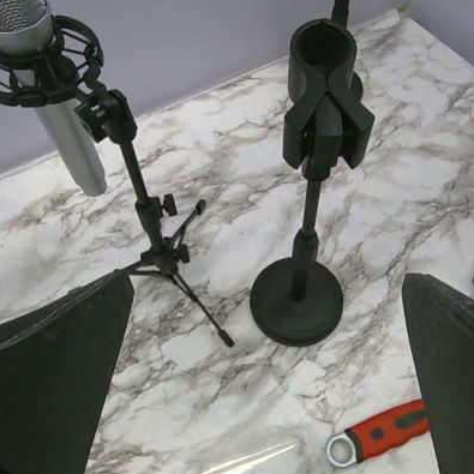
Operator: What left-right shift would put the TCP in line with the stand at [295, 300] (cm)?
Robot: 1.3 cm right
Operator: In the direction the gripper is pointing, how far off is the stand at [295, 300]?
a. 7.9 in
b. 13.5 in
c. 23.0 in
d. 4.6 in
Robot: a.
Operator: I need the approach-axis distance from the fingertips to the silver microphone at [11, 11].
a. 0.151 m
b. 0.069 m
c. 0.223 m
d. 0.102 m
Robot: c.
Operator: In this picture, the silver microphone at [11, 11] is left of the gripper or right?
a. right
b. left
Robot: b.
